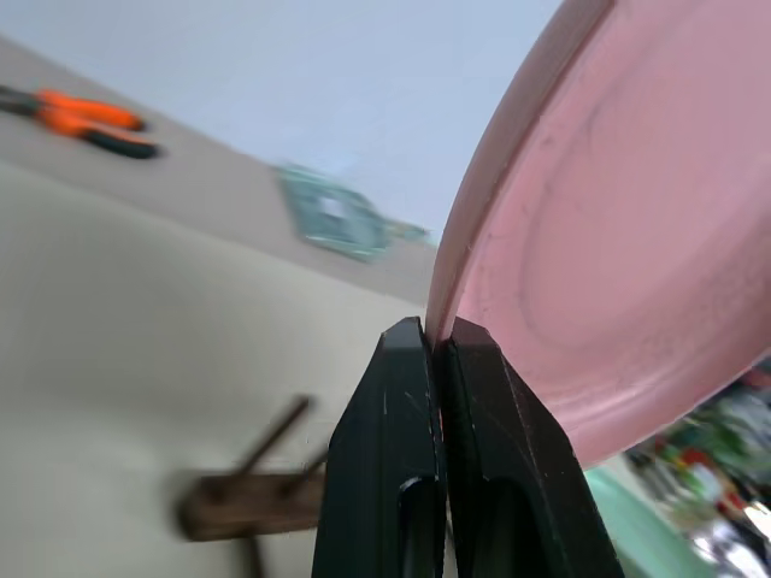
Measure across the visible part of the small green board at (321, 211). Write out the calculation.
Physical size ≈ 14.5 cm
Edge pixels: (281, 191), (388, 244)
Apparent size = √((388 - 281)² + (244 - 191)²) = 119 px
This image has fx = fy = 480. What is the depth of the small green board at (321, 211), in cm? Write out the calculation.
Depth = focal length · physical size / apparent size = 480 · 14.5 / 119 = 58.5 cm
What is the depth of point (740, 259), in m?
0.18
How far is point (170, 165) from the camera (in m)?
0.46
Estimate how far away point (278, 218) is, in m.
0.52
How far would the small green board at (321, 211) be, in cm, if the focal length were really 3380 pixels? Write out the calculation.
Depth = focal length · physical size / apparent size = 3380 · 14.5 / 119 = 411.8 cm
